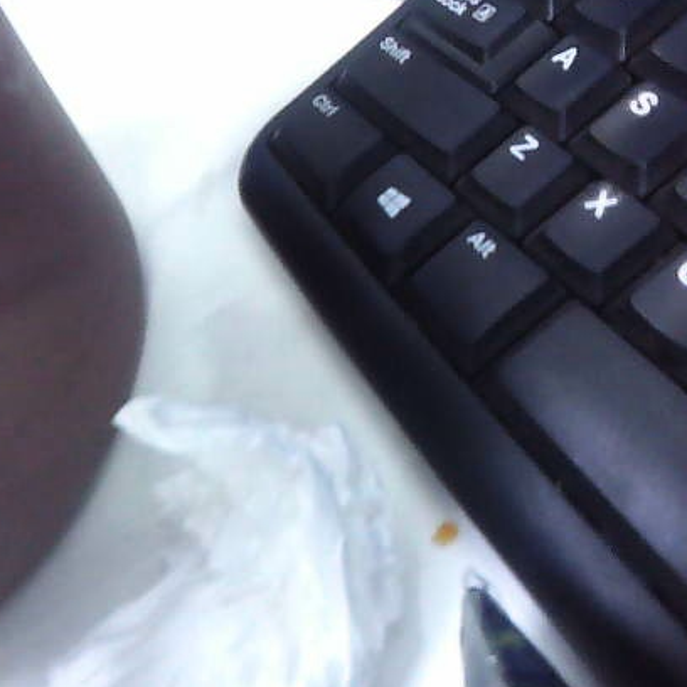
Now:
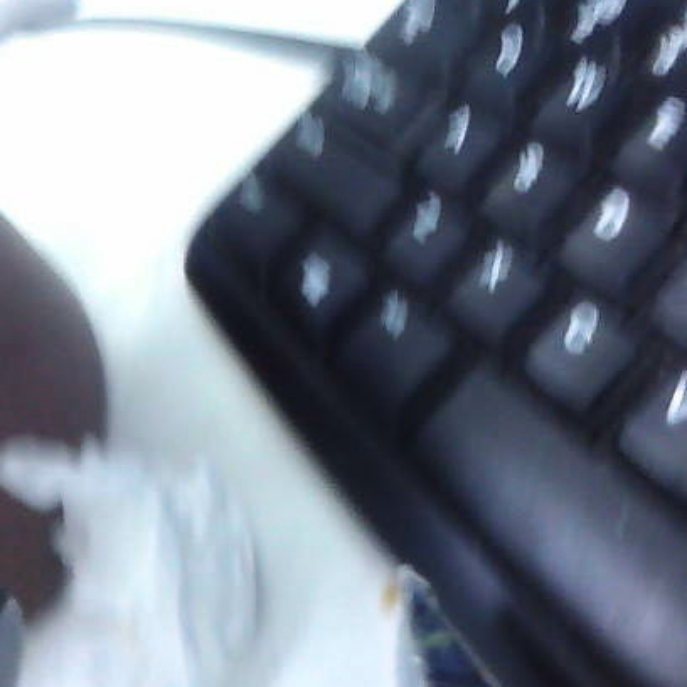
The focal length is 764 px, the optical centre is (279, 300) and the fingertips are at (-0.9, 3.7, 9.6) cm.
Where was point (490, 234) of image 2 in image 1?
[597, 161]
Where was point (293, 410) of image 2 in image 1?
[353, 341]
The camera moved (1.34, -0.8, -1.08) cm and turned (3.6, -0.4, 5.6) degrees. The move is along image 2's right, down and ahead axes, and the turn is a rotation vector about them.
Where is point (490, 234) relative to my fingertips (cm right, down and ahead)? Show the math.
In image 1: (597, 161)
Lens distortion: small
With the camera's turn undone = (597, 161) rotated by (-3.6, 0.4, -5.6) degrees = (587, 179)
Parallax in x = 587 - 490 = 97 px
Pixels from centre = 587 - 279 = 308 px
Depth = (focal length · move right - pixels from centre · move ahead) / parallax = (764 · 1.34 - 308 · (-1.08)) / 97 = (1023.76 - (-332.64)) / 97 = 1356.4 / 97 = 14.0 cm
Right of the camera = (x - centre x) · depth / focal length = (490 - 279) · 14.0 / 764 = 3.9 cm
Down from the camera = (y - centre y) · depth / focal length = (234 - 300) · 14.0 / 764 = -1.2 cm
Offset = (right, down, depth) - fingertips = (3.9, -1.2, 14.0) - (-0.9, 3.7, 9.6) = (4.8, -4.9, 4.4) cm
Would closing now pinch that exact spot? no
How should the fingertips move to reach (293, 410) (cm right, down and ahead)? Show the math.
In image 1: (353, 341)
Lens distortion: small
With the camera's turn undone = (353, 341) rotated by (-3.6, 0.4, -5.6) degrees = (365, 382)
Parallax in x = 365 - 293 = 72 px
Pixels from centre = 365 - 279 = 86 px
Depth = (focal length · move right - pixels from centre · move ahead) / parallax = (764 · 1.34 - 86 · (-1.08)) / 72 = (1023.76 - (-92.88)) / 72 = 1116.64 / 72 = 15.5 cm
Right of the camera = (x - centre x) · depth / focal length = (293 - 279) · 15.5 / 764 = 0.3 cm
Down from the camera = (y - centre y) · depth / focal length = (410 - 300) · 15.5 / 764 = 2.2 cm
Offset = (right, down, depth) - fingertips = (0.3, 2.2, 15.5) - (-0.9, 3.7, 9.6) = (1.2, -1.5, 5.9) cm
Would closing now pinch that exact spot? no
